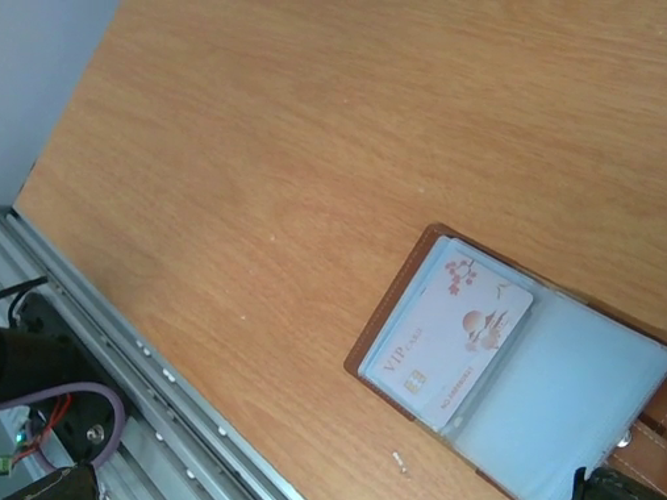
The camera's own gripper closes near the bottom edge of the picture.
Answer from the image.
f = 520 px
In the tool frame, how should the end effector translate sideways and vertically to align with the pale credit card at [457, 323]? 66 millimetres right, then 57 millimetres down.
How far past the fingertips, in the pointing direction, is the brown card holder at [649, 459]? Approx. 103 millimetres.
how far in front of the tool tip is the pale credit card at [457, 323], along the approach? Approx. 182 millimetres.
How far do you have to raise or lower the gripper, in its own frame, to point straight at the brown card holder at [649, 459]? 83 millimetres down.
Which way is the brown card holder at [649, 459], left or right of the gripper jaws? Right.
